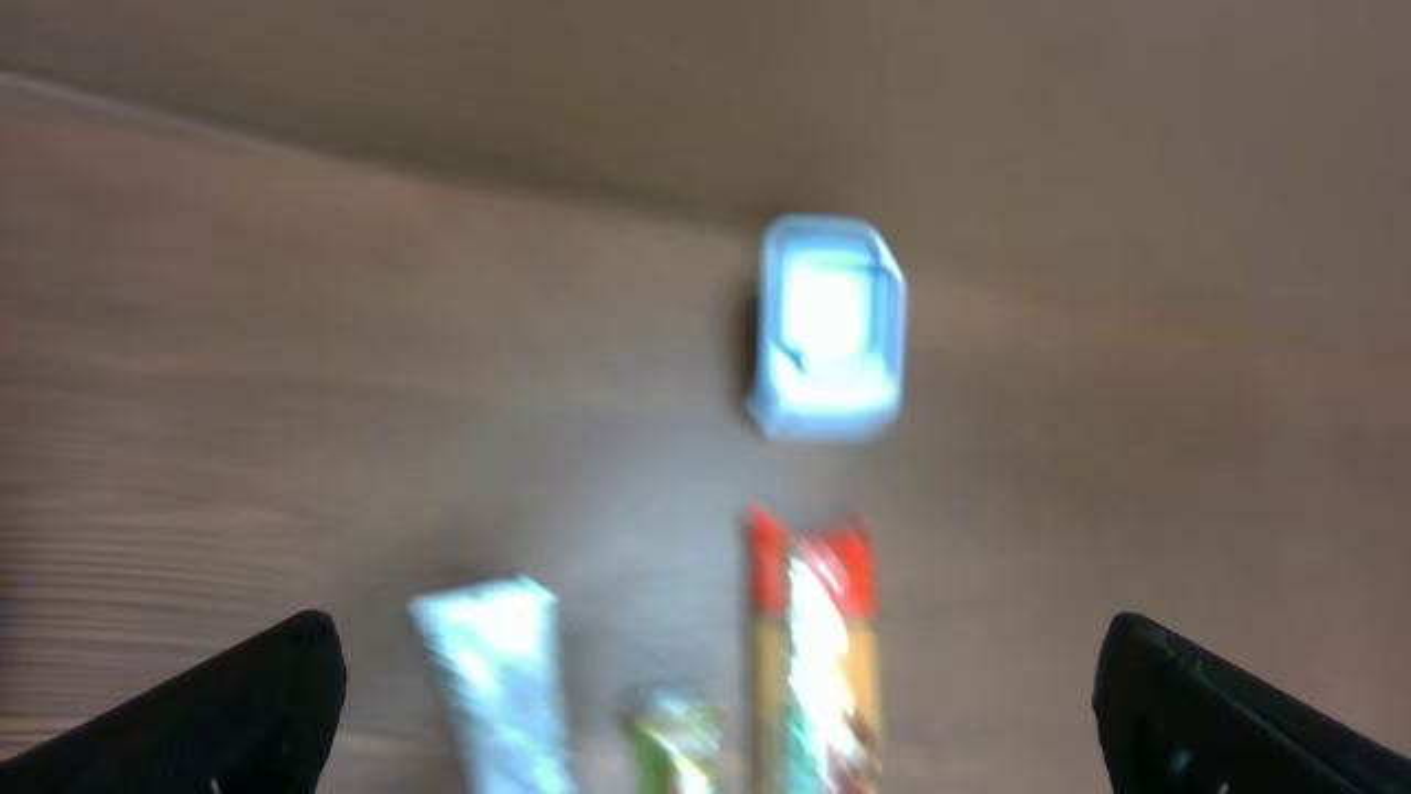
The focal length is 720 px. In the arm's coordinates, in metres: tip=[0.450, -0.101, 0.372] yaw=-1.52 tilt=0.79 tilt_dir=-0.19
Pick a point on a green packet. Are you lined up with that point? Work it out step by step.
Green packet: at (673, 724)
Spot straight below the gripper: (557, 629)
Offset right in the image ≈ 0.076 m
Offset up in the image ≈ -0.056 m
Image right, in the arm's axes = (cos(yaw), sin(yaw)) = (cos(-1.52), sin(-1.52)) = (0.051, -0.999)
Image up, in the arm's axes = (-sin(yaw), cos(yaw)) = (0.999, 0.051)
Move = offset right * image right + offset up * image up = 0.076 * (0.051, -0.999) + (-0.056) * (0.999, 0.051) = (-0.052, -0.079) m
Target = tip + move = (0.450, -0.101) + (-0.052, -0.079) = (0.398, -0.180) m
Length of the move = sqrt((-0.052)^2 + (-0.079)^2) = 0.095 m
Lined up (within 0.02 m)? 0.095 >= 0.02, so no
